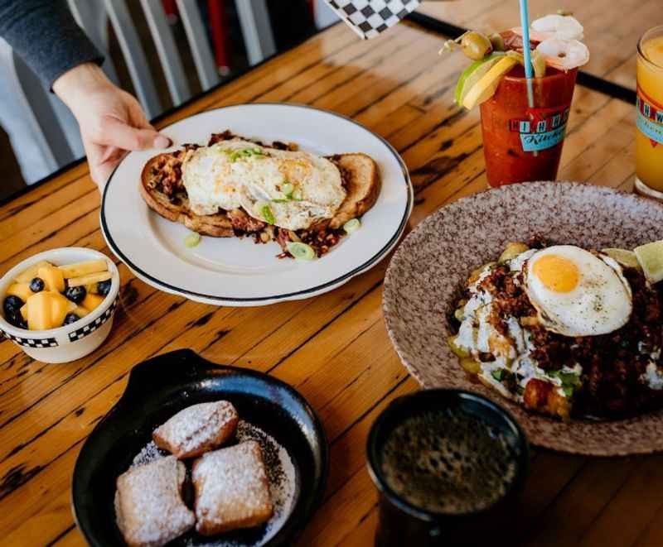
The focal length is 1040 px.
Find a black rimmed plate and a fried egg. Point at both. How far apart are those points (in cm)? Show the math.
Black rimmed plate: pixel (243, 255), depth ≈ 88.9 cm
Fried egg: pixel (263, 184), depth ≈ 89.8 cm
Difference across the image ≈ 6.4 cm
Depth difference = 89.8 - 88.9 = 0.9 cm
Straight-line distance = √(difference across the image² + depth difference²) = √(6.4² + 0.9²) = 6.5 cm
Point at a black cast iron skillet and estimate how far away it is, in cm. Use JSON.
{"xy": [169, 399], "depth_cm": 75.7}
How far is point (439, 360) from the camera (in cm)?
74.3
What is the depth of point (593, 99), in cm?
104.6
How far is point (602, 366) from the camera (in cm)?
72.9
